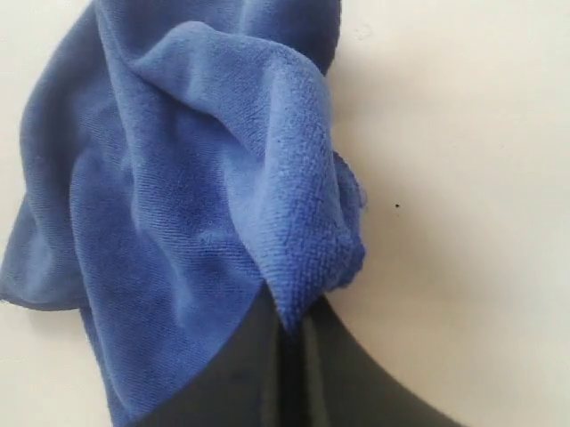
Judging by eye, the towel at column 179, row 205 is 6.9 inches from the camera.
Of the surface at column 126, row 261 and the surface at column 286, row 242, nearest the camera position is the surface at column 286, row 242.
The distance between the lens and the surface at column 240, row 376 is 2.9 inches.
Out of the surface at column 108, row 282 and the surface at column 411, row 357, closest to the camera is the surface at column 411, row 357.
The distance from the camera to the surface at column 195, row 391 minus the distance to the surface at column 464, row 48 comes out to -4.6 inches.
